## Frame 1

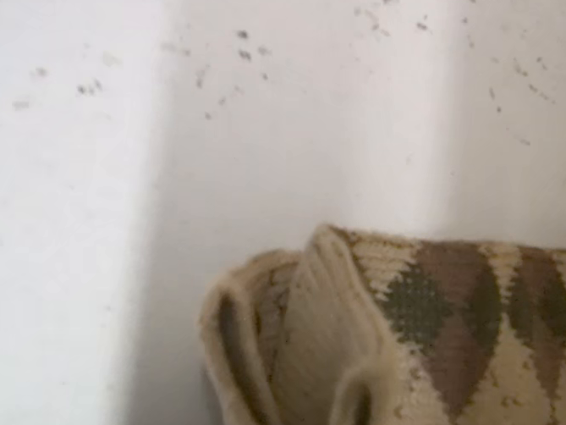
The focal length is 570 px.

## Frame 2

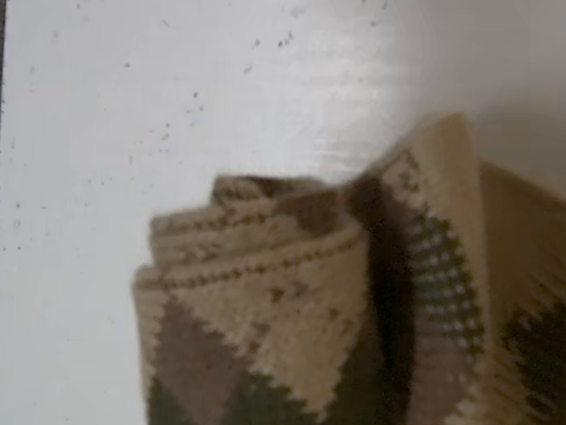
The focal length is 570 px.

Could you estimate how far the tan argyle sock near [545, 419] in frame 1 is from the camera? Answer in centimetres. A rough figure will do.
12
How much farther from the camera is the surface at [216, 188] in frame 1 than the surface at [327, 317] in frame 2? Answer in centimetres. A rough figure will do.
3
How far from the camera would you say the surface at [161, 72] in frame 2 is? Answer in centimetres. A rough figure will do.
14
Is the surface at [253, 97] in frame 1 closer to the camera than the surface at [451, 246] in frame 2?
No
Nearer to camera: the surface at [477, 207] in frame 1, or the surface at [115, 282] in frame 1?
surface at [115, 282] in frame 1
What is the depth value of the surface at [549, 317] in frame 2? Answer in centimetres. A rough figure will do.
9
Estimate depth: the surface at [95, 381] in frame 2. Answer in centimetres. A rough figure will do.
15
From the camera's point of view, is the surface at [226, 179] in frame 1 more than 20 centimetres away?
No
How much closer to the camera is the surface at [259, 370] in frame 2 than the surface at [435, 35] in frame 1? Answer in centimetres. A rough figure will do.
6
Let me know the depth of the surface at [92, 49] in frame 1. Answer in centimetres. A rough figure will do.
9
